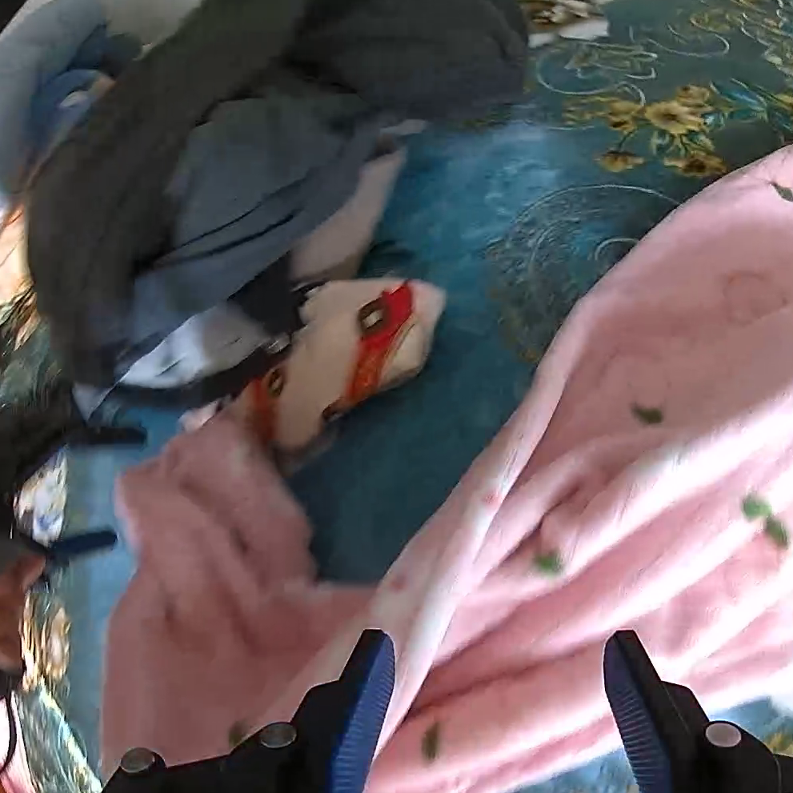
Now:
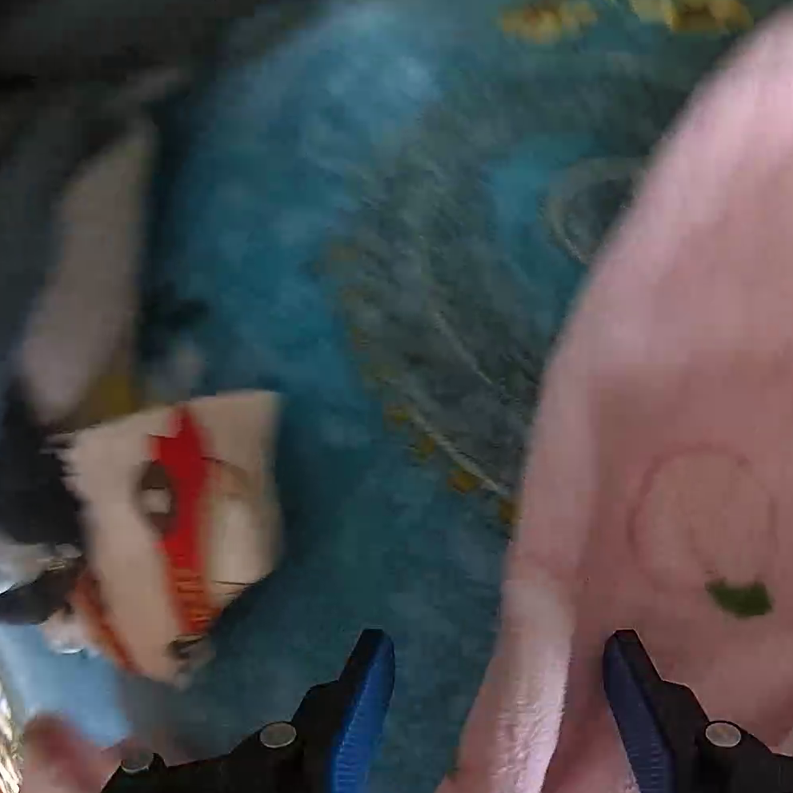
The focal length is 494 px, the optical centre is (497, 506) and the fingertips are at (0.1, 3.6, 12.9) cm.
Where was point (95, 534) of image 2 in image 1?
[306, 335]
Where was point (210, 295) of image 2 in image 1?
[416, 250]
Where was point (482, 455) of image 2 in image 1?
[538, 349]
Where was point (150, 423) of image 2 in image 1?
[379, 284]
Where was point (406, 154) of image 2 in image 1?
[535, 213]
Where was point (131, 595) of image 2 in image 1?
[316, 373]
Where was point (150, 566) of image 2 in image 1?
[347, 353]
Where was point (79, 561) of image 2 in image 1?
[283, 348]
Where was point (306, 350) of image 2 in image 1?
[464, 288]
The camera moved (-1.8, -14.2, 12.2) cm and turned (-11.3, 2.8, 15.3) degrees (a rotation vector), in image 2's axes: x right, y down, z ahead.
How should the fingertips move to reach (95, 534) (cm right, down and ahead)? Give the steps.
Match in image 1: (306, 335)
Lens distortion: too large to triangulate
Depth ≈ 14.4 cm
Right of the camera ≈ -15.6 cm
Down from the camera ≈ 1.1 cm
From the fingertips = (right, down, depth) - fingertips = (-15.6, 1.1, 14.4) - (0.1, 3.6, 12.9) = (-15.7, -2.5, 1.5) cm
If I closed now, would that point be between the fingertips? no
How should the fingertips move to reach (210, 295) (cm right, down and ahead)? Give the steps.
Match in image 1: (416, 250)
Lens distortion: too large to triangulate
Depth ≈ 16.5 cm
Right of the camera ≈ -11.9 cm
Down from the camera ≈ -8.7 cm
From the fingertips = (right, down, depth) - fingertips = (-11.9, -8.7, 16.5) - (0.1, 3.6, 12.9) = (-12.0, -12.3, 3.6) cm
If I closed now, would that point be between the fingertips? no
